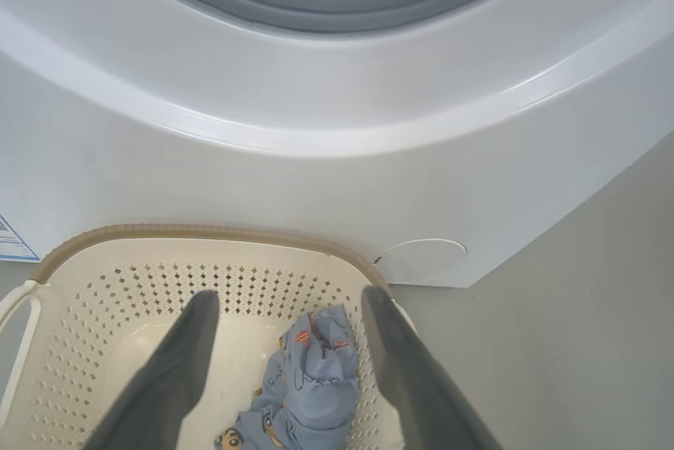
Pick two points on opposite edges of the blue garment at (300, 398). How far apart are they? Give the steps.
Physical size ≈ 9.2 cm
Endpoints: (263, 375), (349, 429)
Size in the image = √((349 − 263)² + (429 − 375)²) = 102 px
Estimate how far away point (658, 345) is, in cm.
51.8
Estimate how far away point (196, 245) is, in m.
0.33
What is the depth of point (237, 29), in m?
0.20
